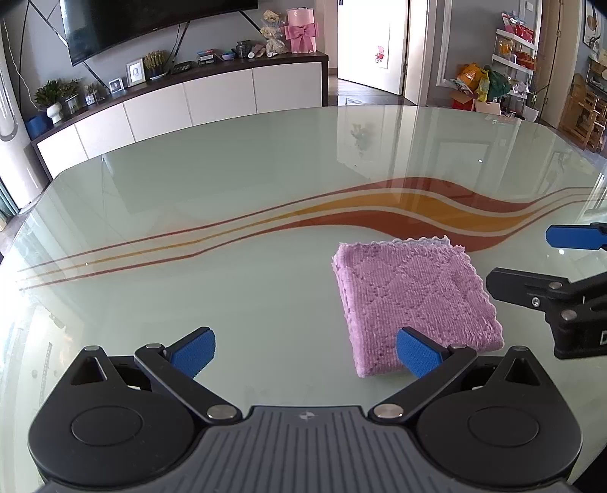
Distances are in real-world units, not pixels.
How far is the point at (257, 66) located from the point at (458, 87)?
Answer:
1.584 m
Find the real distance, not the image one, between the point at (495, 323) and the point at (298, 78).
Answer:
1.593 m
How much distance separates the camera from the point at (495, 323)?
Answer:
0.183 m
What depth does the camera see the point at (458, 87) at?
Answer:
1.684 m
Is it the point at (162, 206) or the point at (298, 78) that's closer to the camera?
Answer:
The point at (162, 206)
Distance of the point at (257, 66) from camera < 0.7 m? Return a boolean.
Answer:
False
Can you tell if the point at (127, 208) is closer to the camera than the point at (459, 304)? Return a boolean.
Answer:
False
